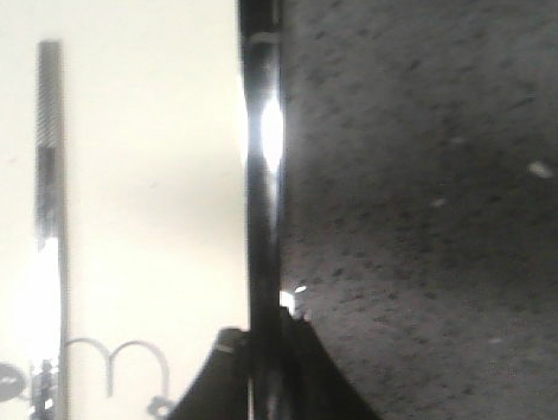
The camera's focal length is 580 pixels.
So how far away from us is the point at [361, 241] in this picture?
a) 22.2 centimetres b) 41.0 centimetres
a) 22.2 centimetres

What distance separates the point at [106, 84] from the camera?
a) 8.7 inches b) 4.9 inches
a) 8.7 inches

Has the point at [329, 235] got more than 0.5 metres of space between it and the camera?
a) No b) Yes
a) No

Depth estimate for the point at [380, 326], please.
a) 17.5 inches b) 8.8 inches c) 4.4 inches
b) 8.8 inches

